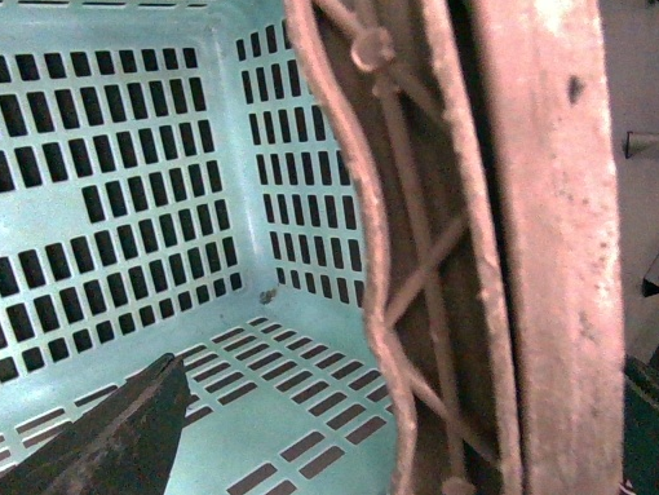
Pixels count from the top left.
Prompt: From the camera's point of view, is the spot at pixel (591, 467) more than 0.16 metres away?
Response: nope

